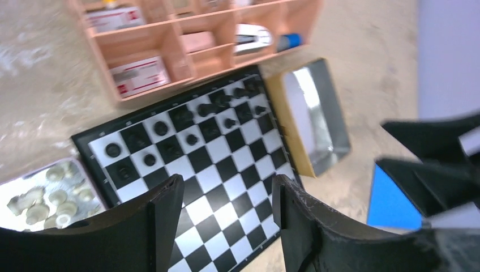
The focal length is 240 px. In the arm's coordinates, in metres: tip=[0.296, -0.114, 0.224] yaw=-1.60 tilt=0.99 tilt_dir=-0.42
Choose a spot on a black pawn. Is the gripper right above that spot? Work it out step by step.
Black pawn: pixel (149, 158)
Where the gripper would land: (161, 164)
Gap right in the picture ≈ -0.015 m
Gap up in the picture ≈ 0.007 m
Picture right, in the arm's axes = (cos(yaw), sin(yaw)) = (cos(-1.60), sin(-1.60)) = (-0.029, -1.000)
Picture up, in the arm's axes = (-sin(yaw), cos(yaw)) = (1.000, -0.029)
Move = gap right * picture right + gap up * picture up = -0.015 * (-0.029, -1.000) + 0.007 * (1.000, -0.029) = (0.007, 0.015) m
Target = tip + move = (0.296, -0.114) + (0.007, 0.015) = (0.303, -0.099) m
Distance to move = sqrt(0.007^2 + 0.015^2) = 0.017 m
Lined up (within 0.02 m)? 0.017 < 0.02, so yes
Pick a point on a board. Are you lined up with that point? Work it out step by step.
Board: pixel (205, 136)
Where the gripper would land: (161, 164)
Gap right in the picture ≈ 0.060 m
Gap up in the picture ≈ 0.038 m
Picture right, in the arm's axes = (cos(yaw), sin(yaw)) = (cos(-1.60), sin(-1.60)) = (-0.029, -1.000)
Picture up, in the arm's axes = (-sin(yaw), cos(yaw)) = (1.000, -0.029)
Move = gap right * picture right + gap up * picture up = 0.060 * (-0.029, -1.000) + 0.038 * (1.000, -0.029) = (0.036, -0.061) m
Target = tip + move = (0.296, -0.114) + (0.036, -0.061) = (0.332, -0.175) m
Distance to move = sqrt(0.036^2 + (-0.061)^2) = 0.071 m
Lined up (within 0.02 m)? 0.071 >= 0.02, so no
